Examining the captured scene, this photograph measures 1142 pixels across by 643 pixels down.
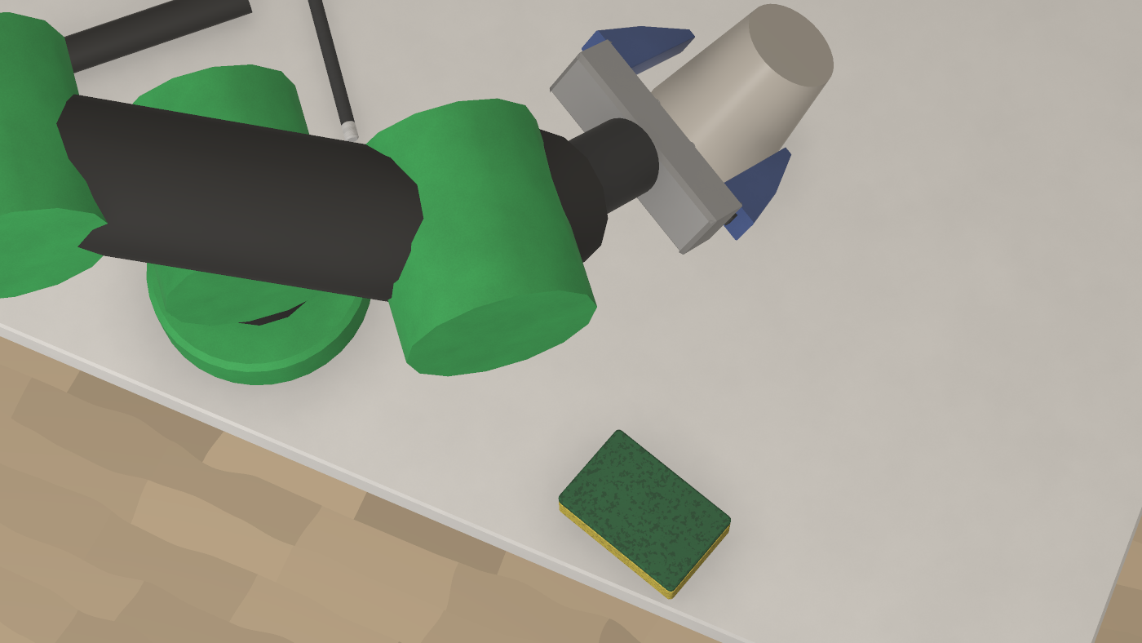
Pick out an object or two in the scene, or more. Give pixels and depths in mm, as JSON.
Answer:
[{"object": "cup", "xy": [749, 88], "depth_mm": 1512}]

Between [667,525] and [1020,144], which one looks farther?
[1020,144]

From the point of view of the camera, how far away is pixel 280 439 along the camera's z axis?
156.1 centimetres

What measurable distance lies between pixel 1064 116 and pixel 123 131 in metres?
0.655

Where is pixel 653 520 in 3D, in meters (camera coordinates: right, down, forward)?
(0.051, 0.123, 1.510)

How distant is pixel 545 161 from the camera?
136.1 cm

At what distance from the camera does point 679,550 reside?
4.934 feet

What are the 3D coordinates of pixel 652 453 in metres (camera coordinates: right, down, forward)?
(0.052, 0.084, 1.554)

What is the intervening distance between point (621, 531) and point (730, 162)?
0.244 meters

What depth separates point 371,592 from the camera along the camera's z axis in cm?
243.5

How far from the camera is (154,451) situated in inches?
97.93

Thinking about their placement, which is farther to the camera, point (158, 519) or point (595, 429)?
point (158, 519)

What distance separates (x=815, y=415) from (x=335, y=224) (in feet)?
1.286

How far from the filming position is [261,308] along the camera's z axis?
58.06 inches

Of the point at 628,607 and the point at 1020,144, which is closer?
the point at 1020,144

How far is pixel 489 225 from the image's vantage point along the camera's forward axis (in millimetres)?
1310

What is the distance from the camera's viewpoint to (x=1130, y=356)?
1.571 meters

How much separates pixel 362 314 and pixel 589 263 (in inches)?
5.97
